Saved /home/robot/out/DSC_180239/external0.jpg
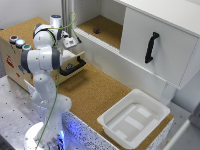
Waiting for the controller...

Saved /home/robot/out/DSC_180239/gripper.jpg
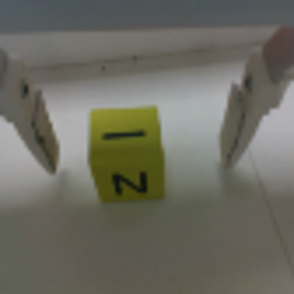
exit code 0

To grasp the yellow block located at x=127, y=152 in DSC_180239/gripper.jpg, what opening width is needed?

Approx. 1.1 inches.

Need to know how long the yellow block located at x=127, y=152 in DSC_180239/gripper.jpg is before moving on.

Approx. 1.6 inches.

